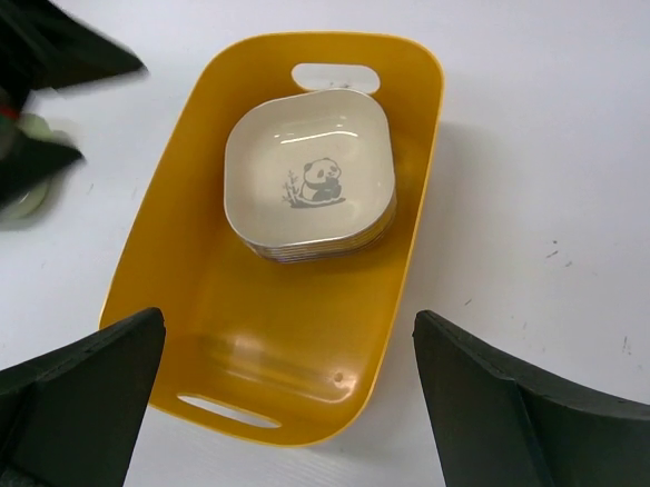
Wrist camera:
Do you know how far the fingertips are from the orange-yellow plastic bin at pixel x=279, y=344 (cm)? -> about 25.1 cm
